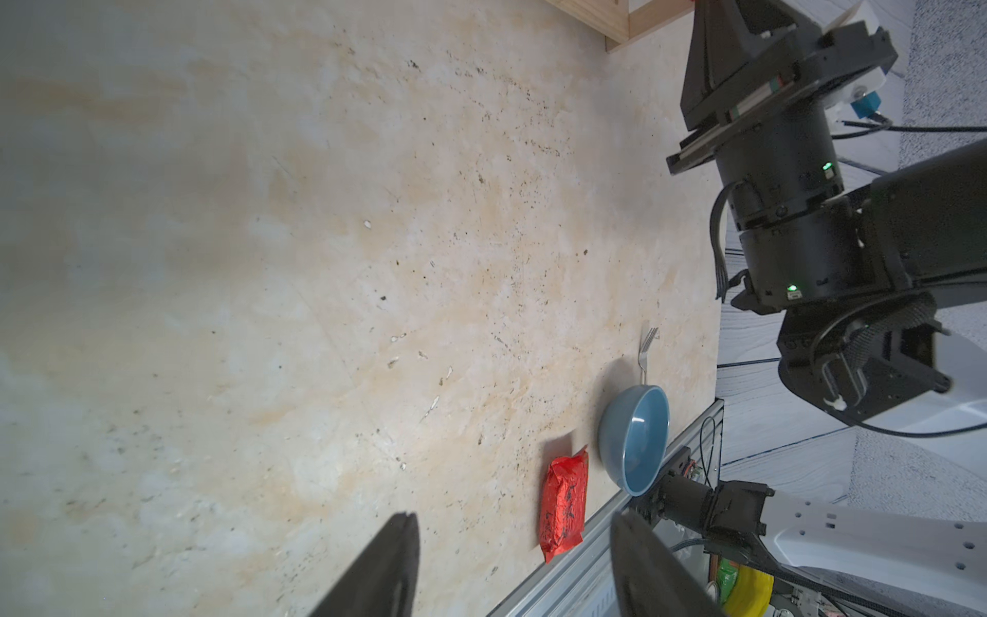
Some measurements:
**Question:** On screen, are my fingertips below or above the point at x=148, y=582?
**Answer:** above

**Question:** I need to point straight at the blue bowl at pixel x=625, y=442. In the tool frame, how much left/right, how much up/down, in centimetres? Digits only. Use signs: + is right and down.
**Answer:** (12.2, 16.8)

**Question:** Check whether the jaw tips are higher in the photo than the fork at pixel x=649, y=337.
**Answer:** no

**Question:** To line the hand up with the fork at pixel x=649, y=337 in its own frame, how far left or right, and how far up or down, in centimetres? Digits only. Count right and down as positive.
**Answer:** (18.7, 12.5)

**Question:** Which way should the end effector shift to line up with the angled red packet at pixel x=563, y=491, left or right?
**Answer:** right

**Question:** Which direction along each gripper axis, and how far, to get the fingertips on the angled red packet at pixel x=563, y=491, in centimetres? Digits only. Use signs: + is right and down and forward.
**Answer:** (5.3, 17.6, 15.3)

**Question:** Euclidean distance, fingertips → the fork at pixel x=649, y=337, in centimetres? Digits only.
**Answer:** 39.9

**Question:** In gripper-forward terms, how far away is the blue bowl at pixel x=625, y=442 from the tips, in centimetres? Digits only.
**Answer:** 20.1

